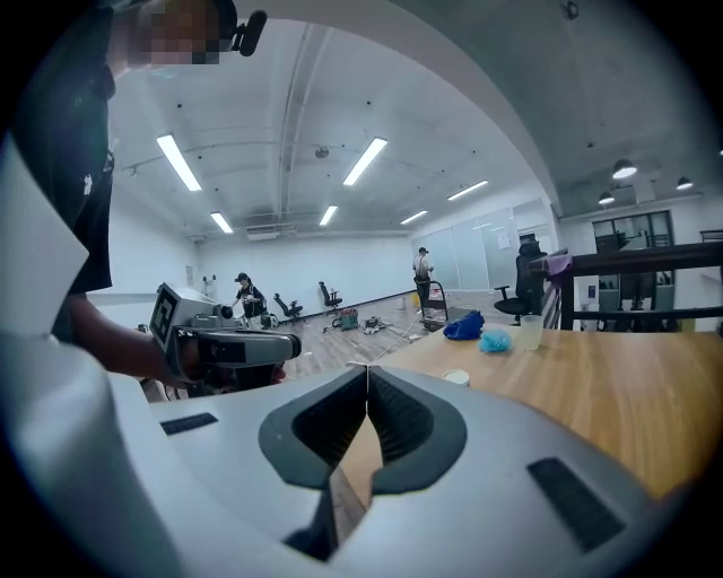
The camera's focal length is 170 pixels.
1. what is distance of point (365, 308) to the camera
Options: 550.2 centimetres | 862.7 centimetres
550.2 centimetres
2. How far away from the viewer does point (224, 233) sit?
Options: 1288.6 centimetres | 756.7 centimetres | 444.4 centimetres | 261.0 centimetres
444.4 centimetres
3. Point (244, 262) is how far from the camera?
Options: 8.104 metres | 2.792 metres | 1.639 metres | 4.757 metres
4.757 metres
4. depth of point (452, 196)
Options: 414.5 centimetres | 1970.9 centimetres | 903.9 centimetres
414.5 centimetres
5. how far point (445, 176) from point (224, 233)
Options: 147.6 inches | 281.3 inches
281.3 inches
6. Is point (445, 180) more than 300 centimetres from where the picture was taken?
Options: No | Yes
Yes
